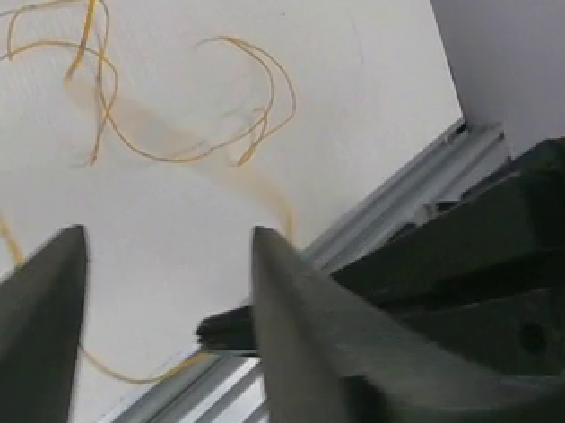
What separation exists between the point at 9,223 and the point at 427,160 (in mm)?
464

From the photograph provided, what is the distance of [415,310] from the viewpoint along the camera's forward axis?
0.216 m

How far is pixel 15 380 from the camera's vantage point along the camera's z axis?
0.081 m

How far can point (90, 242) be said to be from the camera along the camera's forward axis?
43.6 cm

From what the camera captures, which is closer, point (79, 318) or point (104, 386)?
point (79, 318)

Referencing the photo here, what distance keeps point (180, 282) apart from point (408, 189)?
0.294 metres

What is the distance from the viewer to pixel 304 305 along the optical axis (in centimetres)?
9.9

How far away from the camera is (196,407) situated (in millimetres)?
502

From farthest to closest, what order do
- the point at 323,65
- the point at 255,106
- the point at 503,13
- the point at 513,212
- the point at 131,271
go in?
the point at 503,13 → the point at 323,65 → the point at 255,106 → the point at 131,271 → the point at 513,212

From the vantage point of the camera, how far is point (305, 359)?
0.089m

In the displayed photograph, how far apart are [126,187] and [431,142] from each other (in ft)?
1.260

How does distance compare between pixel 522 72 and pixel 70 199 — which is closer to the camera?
pixel 70 199

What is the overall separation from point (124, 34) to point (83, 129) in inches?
2.93

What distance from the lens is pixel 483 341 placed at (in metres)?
0.199

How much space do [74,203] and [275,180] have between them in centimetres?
18.6

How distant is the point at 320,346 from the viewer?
85mm

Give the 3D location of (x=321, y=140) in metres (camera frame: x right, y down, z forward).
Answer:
(0.029, -0.060, 0.609)

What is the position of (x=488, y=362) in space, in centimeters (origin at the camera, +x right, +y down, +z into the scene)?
(5.3, 4.0, 19.8)

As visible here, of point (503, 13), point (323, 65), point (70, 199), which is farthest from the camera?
point (503, 13)

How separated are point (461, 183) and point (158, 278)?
0.412 meters

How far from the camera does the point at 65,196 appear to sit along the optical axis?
42.1 centimetres

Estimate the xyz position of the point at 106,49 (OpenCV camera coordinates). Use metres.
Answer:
(-0.118, -0.106, 0.444)

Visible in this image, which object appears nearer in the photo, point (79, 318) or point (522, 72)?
point (79, 318)
